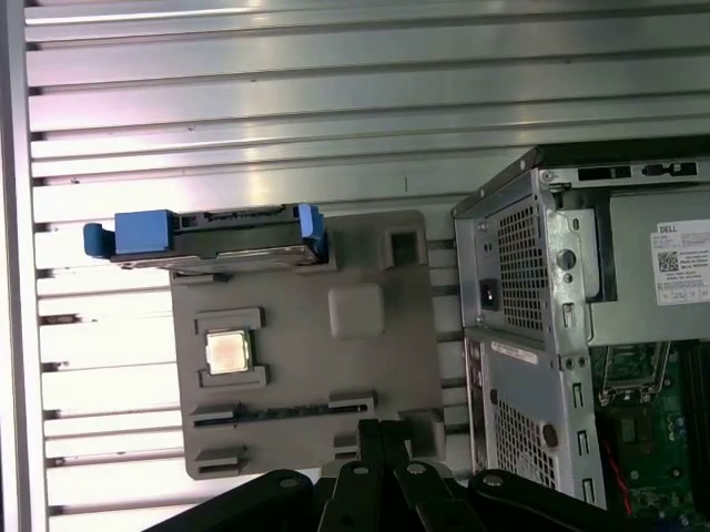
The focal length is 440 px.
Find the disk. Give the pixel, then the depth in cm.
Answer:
(216, 238), 22.2 cm

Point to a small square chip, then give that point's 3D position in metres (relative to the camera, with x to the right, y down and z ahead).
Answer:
(227,350), at (-0.100, 0.063, 0.352)

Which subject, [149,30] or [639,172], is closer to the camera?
[639,172]

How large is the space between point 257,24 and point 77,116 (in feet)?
0.58

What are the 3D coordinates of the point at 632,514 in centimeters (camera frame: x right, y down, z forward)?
(23.1, 20.0, 35.9)

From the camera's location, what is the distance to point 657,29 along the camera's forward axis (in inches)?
15.49

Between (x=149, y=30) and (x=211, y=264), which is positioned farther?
(x=149, y=30)

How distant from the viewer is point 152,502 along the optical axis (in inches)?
14.42

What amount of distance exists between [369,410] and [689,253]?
9.13 inches

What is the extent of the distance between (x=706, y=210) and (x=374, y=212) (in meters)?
0.22

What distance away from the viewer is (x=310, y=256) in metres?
0.28

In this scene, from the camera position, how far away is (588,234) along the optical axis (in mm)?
210

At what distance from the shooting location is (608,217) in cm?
21.1

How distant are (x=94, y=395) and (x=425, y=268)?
29.9 cm

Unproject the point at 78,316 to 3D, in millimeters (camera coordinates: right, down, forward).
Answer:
(-235, 37, 372)

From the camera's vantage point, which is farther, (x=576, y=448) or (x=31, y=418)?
(x=31, y=418)

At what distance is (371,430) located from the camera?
0.509 feet

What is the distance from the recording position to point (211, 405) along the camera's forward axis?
36.0 centimetres

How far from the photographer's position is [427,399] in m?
0.37
